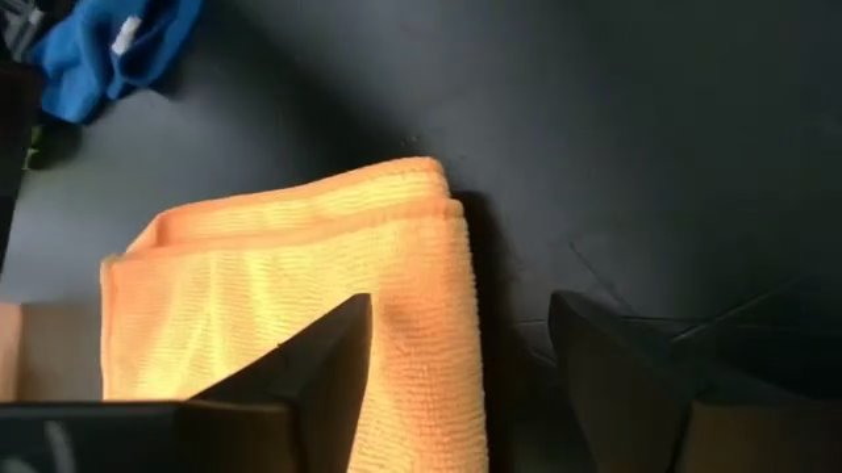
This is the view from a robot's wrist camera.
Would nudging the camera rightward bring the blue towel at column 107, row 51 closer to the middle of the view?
No.

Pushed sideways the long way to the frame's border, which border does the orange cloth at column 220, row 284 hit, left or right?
Right.

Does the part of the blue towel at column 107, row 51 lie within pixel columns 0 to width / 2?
Yes.

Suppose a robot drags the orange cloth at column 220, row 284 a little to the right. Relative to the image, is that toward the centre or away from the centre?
Toward the centre.

